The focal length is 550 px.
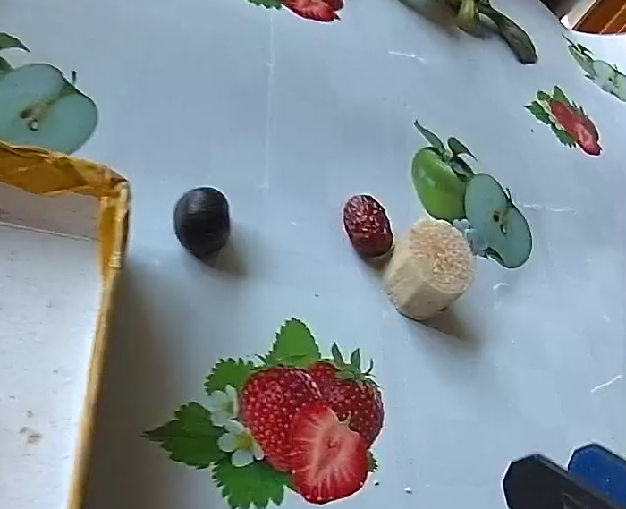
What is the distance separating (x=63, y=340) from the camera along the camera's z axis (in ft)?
0.582

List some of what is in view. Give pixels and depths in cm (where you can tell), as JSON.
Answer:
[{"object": "yellow-rimmed white tray", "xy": [112, 302]}, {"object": "red date", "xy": [366, 224], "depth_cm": 25.1}, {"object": "dark plum", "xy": [201, 220], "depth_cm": 21.3}, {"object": "pale cut chunk", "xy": [429, 271], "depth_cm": 23.8}]

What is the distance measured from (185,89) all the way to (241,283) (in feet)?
0.342

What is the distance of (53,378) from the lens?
0.168 meters

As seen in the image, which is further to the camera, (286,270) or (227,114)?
(227,114)

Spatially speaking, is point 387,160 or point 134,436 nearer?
point 134,436

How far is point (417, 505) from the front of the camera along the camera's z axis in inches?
7.85

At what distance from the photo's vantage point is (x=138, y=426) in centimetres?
17.5

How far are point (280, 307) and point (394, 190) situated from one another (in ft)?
0.328

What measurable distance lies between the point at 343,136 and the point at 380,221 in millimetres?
59

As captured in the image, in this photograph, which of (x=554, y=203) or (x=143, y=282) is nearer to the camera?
(x=143, y=282)

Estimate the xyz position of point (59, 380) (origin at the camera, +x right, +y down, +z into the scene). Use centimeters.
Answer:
(-8.6, 4.0, 16.9)

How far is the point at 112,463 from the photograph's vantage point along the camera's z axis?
0.164 m

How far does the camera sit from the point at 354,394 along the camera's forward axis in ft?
0.715

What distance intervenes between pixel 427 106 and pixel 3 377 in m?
0.277

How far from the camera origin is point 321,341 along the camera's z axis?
0.226 metres

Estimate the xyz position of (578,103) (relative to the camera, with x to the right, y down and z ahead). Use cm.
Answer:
(24.2, -15.0, 45.6)

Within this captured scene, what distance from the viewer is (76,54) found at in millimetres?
243
